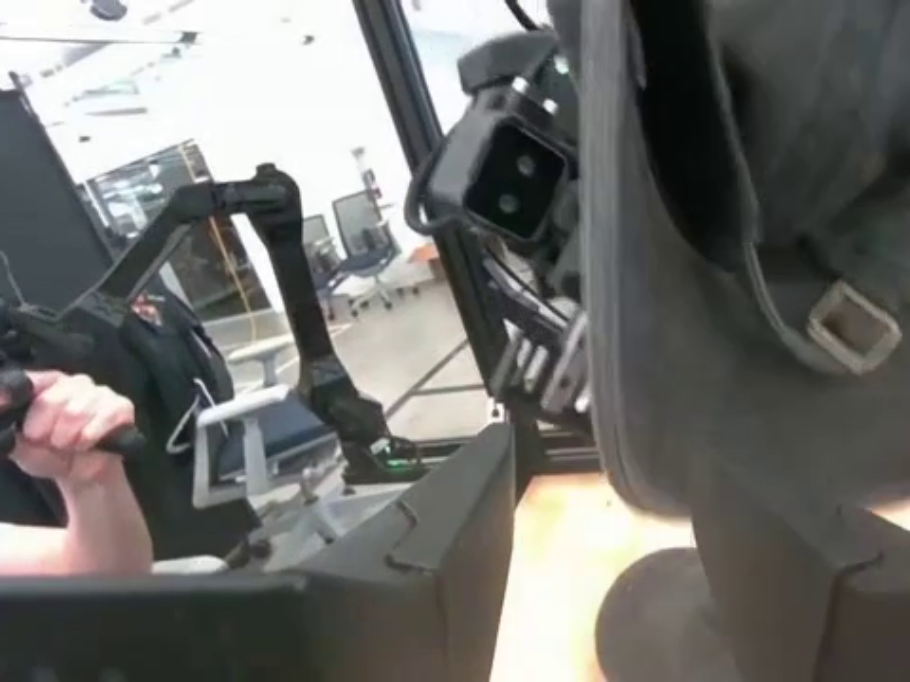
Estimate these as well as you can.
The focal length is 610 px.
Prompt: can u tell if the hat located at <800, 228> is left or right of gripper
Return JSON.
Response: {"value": "right"}

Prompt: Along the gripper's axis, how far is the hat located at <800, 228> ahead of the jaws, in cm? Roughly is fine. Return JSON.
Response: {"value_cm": 9}

